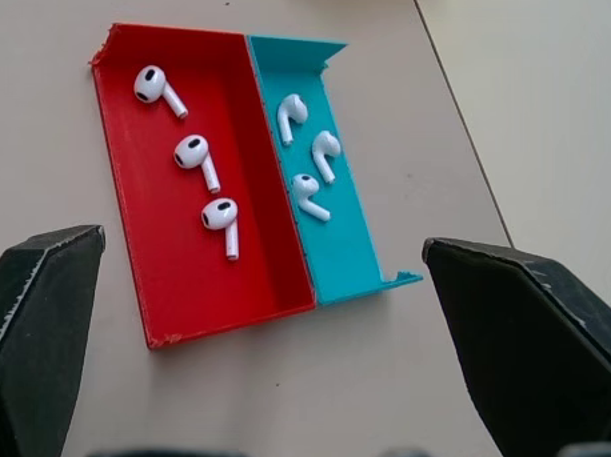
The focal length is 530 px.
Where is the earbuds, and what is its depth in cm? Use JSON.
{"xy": [206, 160], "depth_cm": 26.4}
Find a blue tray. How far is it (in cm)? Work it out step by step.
Location: (339, 236)
Opposite edges: (301, 38), (369, 292)
Size in the image = √((369 − 301)² + (292 − 38)²) = 263 px
Real size ≈ 14.7 cm
Distance from the camera = focal length × real size / size in the image = 530 × 14.7 / 263 = 29.6 cm
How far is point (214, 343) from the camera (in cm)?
24.0
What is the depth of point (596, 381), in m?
0.06
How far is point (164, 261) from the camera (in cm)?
24.2
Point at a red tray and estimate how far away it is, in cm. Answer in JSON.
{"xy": [128, 203], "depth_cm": 24.4}
